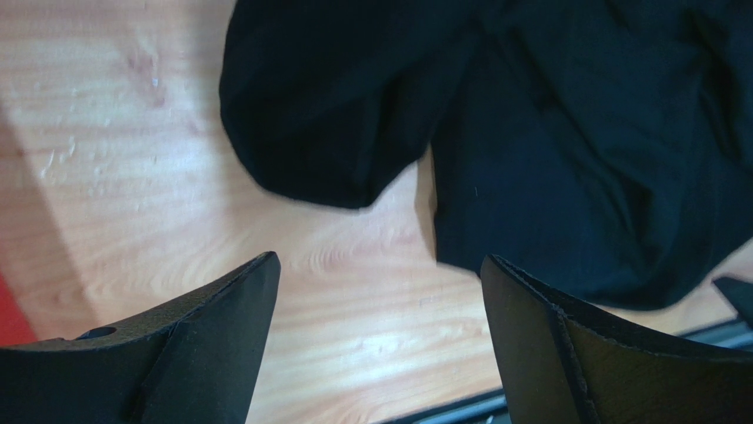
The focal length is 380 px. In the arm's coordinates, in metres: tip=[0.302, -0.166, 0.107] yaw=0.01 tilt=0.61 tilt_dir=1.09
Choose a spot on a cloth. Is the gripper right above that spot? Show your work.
Cloth: at (576, 99)
Spot straight below the gripper: (340, 207)
Error right in the picture ≈ 0.164 m
Error up in the picture ≈ 0.057 m
Picture right, in the arm's axes = (cos(yaw), sin(yaw)) = (cos(0.01), sin(0.01)) = (1.000, 0.010)
Picture up, in the arm's axes = (-sin(yaw), cos(yaw)) = (-0.010, 1.000)
Move = error right × picture right + error up × picture up = 0.164 × (1.000, 0.010) + 0.057 × (-0.010, 1.000) = (0.163, 0.059) m
Goal = tip + move = (0.302, -0.166) + (0.163, 0.059) = (0.465, -0.107) m
Distance to move = √(0.163² + 0.059²) = 0.173 m
Lined up (within 0.02 m)? 0.173 ≥ 0.02, so no
